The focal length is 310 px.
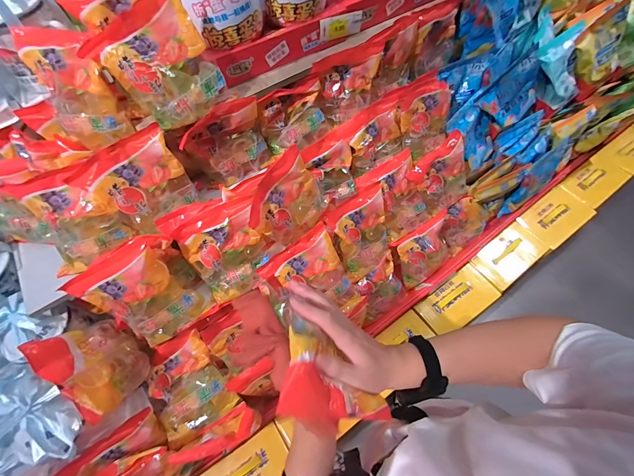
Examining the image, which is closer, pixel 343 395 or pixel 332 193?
pixel 343 395

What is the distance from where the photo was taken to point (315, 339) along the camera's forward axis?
0.376m

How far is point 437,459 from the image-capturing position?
35.1 cm

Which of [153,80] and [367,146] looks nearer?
[153,80]

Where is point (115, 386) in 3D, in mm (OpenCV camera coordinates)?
(-341, 251, 529)

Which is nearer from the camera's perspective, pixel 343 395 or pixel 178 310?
pixel 343 395

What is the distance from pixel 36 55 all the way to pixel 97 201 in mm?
244

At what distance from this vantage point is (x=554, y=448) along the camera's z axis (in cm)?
25.9

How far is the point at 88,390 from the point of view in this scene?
496 mm

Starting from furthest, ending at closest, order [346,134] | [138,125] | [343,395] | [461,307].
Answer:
1. [461,307]
2. [346,134]
3. [138,125]
4. [343,395]

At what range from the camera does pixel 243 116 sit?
0.595 m

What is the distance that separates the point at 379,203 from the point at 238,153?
1.050ft

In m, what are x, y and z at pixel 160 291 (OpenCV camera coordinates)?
(-0.273, 0.093, 0.542)

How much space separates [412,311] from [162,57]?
0.758m

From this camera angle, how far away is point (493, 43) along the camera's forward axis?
0.764 metres

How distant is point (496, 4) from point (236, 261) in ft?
2.774

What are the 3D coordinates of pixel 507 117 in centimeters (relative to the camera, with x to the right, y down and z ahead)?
(48.6, -30.7, 79.7)

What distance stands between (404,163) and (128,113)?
0.579m

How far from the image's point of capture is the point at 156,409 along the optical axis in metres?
0.624

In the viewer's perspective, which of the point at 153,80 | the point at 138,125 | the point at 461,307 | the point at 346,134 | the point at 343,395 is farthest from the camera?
the point at 461,307

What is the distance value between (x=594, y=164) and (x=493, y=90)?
47.0 centimetres

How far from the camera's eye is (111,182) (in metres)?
0.518

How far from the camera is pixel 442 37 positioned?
0.760 metres
